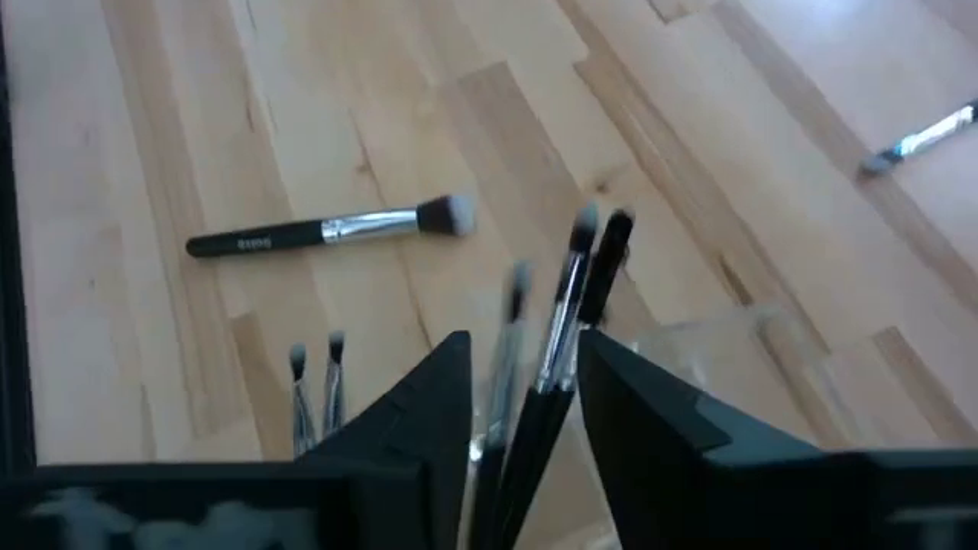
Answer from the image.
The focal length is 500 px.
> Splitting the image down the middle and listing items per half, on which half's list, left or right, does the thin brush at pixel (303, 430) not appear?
Right.
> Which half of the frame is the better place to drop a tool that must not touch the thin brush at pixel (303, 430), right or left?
Right.
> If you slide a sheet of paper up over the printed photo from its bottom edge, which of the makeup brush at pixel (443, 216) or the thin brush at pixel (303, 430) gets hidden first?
The thin brush.
